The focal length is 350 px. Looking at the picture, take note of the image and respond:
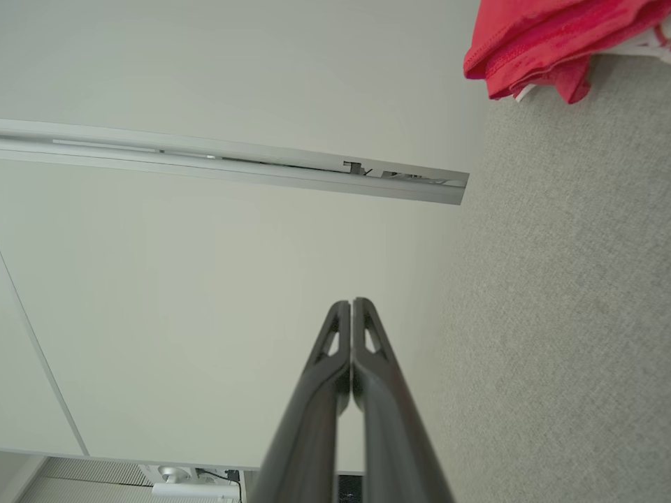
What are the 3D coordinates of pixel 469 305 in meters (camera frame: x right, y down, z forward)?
(0.131, 0.054, 0.330)

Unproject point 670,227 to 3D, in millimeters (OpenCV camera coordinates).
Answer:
(140, -10, 134)

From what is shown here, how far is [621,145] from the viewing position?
0.163 metres

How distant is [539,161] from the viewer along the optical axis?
0.238m

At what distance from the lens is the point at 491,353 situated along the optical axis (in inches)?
10.75

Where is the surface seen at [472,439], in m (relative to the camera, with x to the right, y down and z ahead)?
(0.122, 0.167, 0.296)

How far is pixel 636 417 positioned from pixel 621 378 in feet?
0.057

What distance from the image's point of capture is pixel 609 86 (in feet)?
0.569

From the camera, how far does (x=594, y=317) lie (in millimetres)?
170

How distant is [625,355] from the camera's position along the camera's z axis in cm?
15.0

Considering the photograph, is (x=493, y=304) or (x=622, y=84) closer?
(x=622, y=84)

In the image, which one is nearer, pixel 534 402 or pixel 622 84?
pixel 622 84

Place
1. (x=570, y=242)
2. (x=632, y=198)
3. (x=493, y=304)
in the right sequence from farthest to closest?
(x=493, y=304) > (x=570, y=242) > (x=632, y=198)

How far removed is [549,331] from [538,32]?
0.168 metres

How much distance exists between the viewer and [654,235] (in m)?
0.141

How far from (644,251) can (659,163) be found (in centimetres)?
3.9

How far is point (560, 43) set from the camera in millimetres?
149

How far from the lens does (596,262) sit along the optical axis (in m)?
0.173

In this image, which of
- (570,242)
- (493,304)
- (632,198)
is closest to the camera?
(632,198)

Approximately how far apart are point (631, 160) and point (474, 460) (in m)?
0.264

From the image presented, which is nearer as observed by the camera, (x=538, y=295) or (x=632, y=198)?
(x=632, y=198)

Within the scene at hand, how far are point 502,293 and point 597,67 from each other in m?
0.162

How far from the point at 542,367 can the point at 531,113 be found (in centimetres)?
18.8
